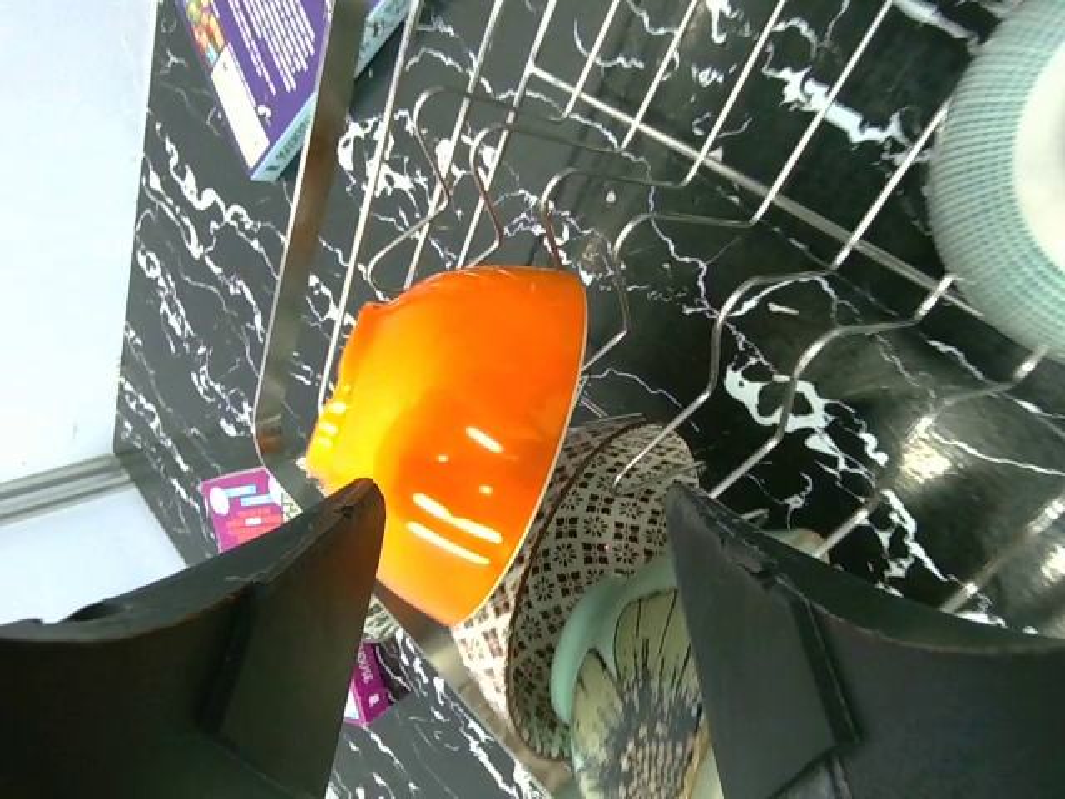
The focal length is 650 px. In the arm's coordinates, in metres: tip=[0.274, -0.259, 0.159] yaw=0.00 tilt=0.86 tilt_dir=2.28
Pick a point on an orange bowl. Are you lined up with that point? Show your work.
Orange bowl: at (450, 408)
Spot straight below the gripper: (541, 482)
Offset right in the picture ≈ -0.024 m
Offset up in the picture ≈ 0.015 m
Picture right, in the arm's axes = (cos(yaw), sin(yaw)) = (cos(0.00), sin(0.00)) = (1.000, 0.000)
Picture up, in the arm's axes = (-sin(yaw), cos(yaw)) = (0.000, 1.000)
Move = offset right · picture right + offset up · picture up = -0.024 · (1.000, 0.000) + 0.015 · (0.000, 1.000) = (-0.024, 0.015) m
Goal = tip + move = (0.274, -0.259) + (-0.024, 0.015) = (0.250, -0.244) m
Distance to move = √((-0.024)² + 0.015²) = 0.028 m
Lined up (within 0.02 m)? 0.028 ≥ 0.02, so no
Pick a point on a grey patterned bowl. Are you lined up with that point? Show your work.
Grey patterned bowl: at (995, 175)
Spot straight below the gripper: (541, 482)
Offset right in the picture ≈ 0.076 m
Offset up in the picture ≈ 0.071 m
Picture right, in the arm's axes = (cos(yaw), sin(yaw)) = (cos(0.00), sin(0.00)) = (1.000, 0.000)
Picture up, in the arm's axes = (-sin(yaw), cos(yaw)) = (0.000, 1.000)
Move = offset right · picture right + offset up · picture up = 0.076 · (1.000, 0.000) + 0.071 · (0.000, 1.000) = (0.076, 0.071) m
Goal = tip + move = (0.274, -0.259) + (0.076, 0.071) = (0.350, -0.188) m
Distance to move = √(0.076² + 0.071²) = 0.104 m
Lined up (within 0.02 m)? 0.104 ≥ 0.02, so no
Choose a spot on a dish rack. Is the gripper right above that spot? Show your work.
Dish rack: at (563, 104)
Spot straight below the gripper: (541, 482)
Offset right in the picture ≈ -0.093 m, ignoring height (the point only appears right of the landing spot because of the viewpoint)
Offset up in the picture ≈ 0.114 m
Picture right, in the arm's axes = (cos(yaw), sin(yaw)) = (cos(0.00), sin(0.00)) = (1.000, 0.000)
Picture up, in the arm's axes = (-sin(yaw), cos(yaw)) = (0.000, 1.000)
Move = offset right · picture right + offset up · picture up = -0.093 · (1.000, 0.000) + 0.114 · (0.000, 1.000) = (-0.093, 0.114) m
Goal = tip + move = (0.274, -0.259) + (-0.093, 0.114) = (0.181, -0.145) m
Distance to move = √((-0.093)² + 0.114²) = 0.147 m
Lined up (within 0.02 m)? 0.147 ≥ 0.02, so no
